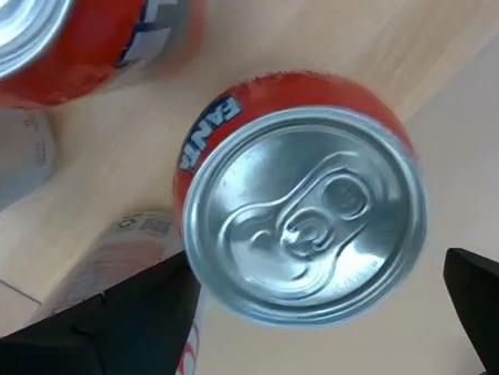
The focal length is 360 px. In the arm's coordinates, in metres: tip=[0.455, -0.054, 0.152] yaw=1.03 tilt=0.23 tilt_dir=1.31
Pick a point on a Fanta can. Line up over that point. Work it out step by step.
Fanta can: at (305, 226)
Where the gripper would land: (324, 264)
Error right in the picture ~ -0.011 m
Error up in the picture ~ 0.020 m
Picture right, in the arm's axes = (cos(yaw), sin(yaw)) = (cos(1.03), sin(1.03)) = (0.515, 0.857)
Picture up, in the arm's axes = (-sin(yaw), cos(yaw)) = (-0.857, 0.515)
Move = error right * picture right + error up * picture up = -0.011 * (0.515, 0.857) + 0.020 * (-0.857, 0.515) = (-0.023, 0.001) m
Goal = tip + move = (0.455, -0.054) + (-0.023, 0.001) = (0.432, -0.053) m
Length of the move = sqrt((-0.023)**2 + 0.001**2) = 0.023 m
Lined up to begin with (within 0.02 m)? 0.023 >= 0.02, so no
